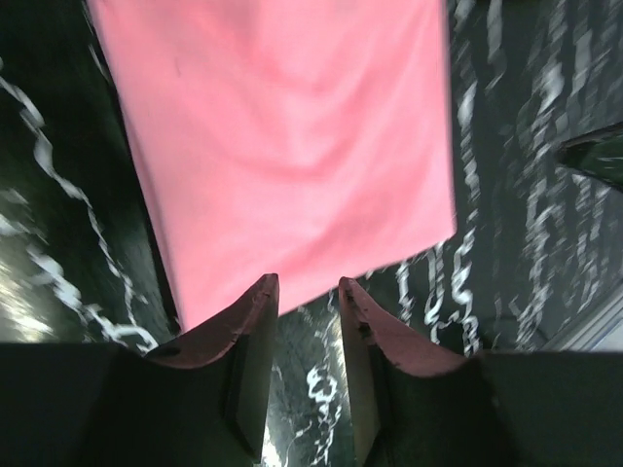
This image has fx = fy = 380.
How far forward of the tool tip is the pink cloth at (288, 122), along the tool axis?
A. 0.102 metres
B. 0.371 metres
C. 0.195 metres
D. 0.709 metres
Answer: A
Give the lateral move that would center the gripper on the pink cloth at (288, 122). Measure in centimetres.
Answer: left by 1.2 centimetres
